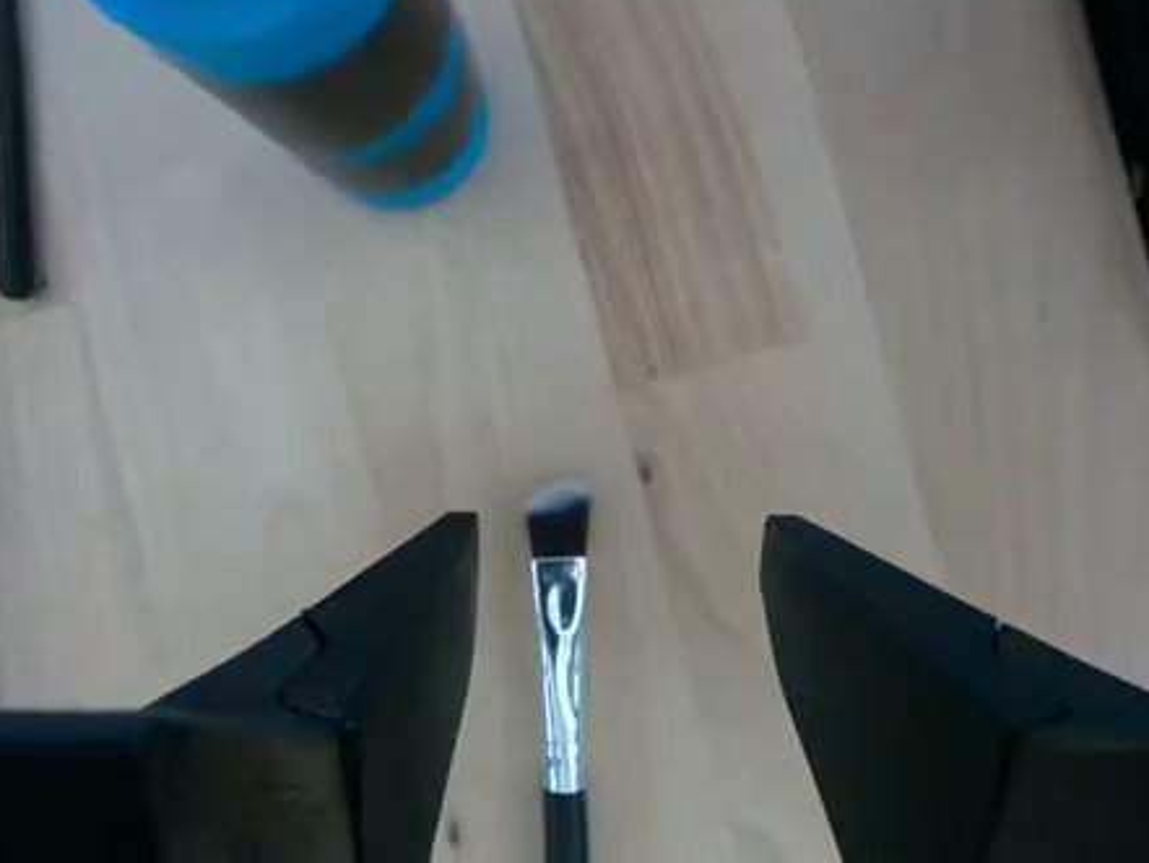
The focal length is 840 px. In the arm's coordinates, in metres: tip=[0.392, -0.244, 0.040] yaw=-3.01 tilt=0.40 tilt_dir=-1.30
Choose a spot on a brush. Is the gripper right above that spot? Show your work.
Brush: pixel (560, 508)
Going straight down, the gripper lands at: (612, 521)
Gap right in the picture ~ -0.009 m
Gap up in the picture ~ 0.002 m
Picture right, in the arm's axes = (cos(yaw), sin(yaw)) = (cos(-3.01), sin(-3.01)) = (-0.991, -0.131)
Picture up, in the arm's axes = (-sin(yaw), cos(yaw)) = (0.131, -0.991)
Move = gap right * picture right + gap up * picture up = -0.009 * (-0.991, -0.131) + 0.002 * (0.131, -0.991) = (0.009, -0.001) m
Target = tip + move = (0.392, -0.244) + (0.009, -0.001) = (0.401, -0.245) m
Length of the move = sqrt(0.009**2 + (-0.001)**2) = 0.009 m
Lined up (within 0.02 m)? 0.009 < 0.02, so yes
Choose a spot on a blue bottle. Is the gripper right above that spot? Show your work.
Blue bottle: pixel (300, 16)
Going straight down, the gripper lands at: (612, 521)
Gap right in the picture ~ -0.029 m
Gap up in the picture ~ 0.053 m
Picture right, in the arm's axes = (cos(yaw), sin(yaw)) = (cos(-3.01), sin(-3.01)) = (-0.991, -0.131)
Picture up, in the arm's axes = (-sin(yaw), cos(yaw)) = (0.131, -0.991)
Move = gap right * picture right + gap up * picture up = -0.029 * (-0.991, -0.131) + 0.053 * (0.131, -0.991) = (0.036, -0.049) m
Target = tip + move = (0.392, -0.244) + (0.036, -0.049) = (0.428, -0.293) m
Length of the move = sqrt(0.036**2 + (-0.049)**2) = 0.061 m
Lined up (within 0.02 m)? 0.061 >= 0.02, so no
